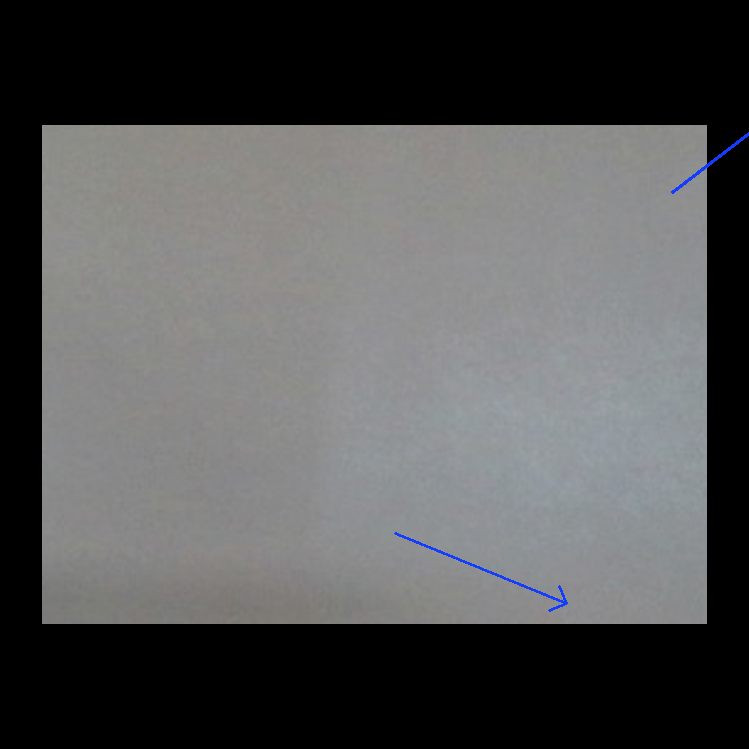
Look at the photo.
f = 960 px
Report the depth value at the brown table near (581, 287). About 0.624 m.
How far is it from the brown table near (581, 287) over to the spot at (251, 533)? About 0.264 m.
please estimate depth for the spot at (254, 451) About 0.626 m.
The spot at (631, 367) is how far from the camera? About 0.616 m.
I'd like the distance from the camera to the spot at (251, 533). About 0.619 m.
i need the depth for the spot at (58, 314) About 0.645 m.
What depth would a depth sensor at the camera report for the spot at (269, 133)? About 0.651 m.
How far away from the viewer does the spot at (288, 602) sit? About 0.612 m.
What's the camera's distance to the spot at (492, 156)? About 0.639 m.
